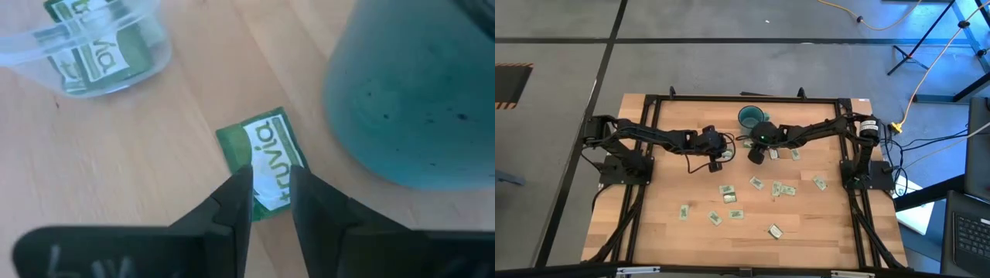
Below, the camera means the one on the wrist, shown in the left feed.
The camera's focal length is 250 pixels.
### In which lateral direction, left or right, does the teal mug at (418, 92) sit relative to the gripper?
right

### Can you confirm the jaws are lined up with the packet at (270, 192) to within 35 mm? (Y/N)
Y.

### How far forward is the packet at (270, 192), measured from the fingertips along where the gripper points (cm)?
1.3

